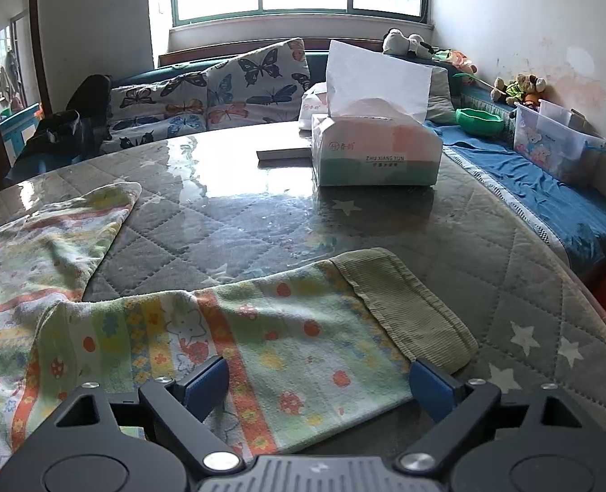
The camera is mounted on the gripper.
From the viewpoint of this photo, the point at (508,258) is 228 mm away.
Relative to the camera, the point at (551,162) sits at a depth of 1121 mm.
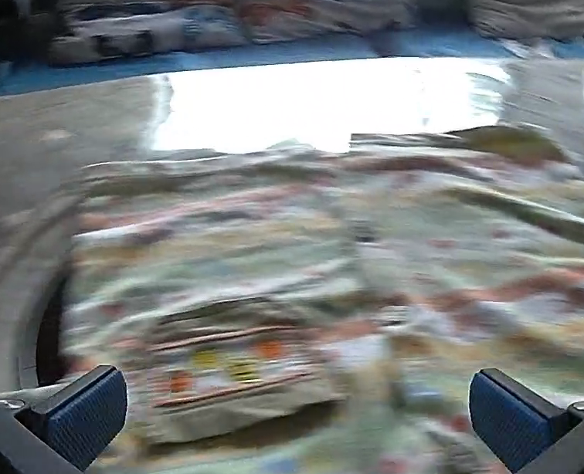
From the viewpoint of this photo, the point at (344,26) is 1754 mm away.
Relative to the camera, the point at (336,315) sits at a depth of 274 mm.
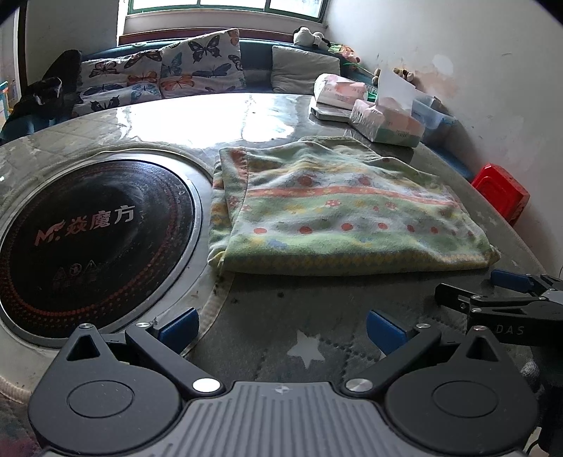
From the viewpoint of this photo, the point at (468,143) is 1325 mm away.
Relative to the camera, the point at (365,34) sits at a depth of 1743 mm.
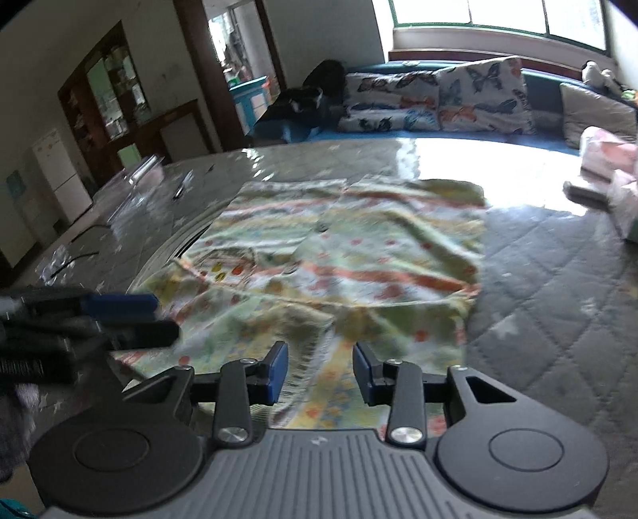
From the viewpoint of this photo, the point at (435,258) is 241 mm away.
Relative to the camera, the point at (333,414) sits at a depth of 160 mm.
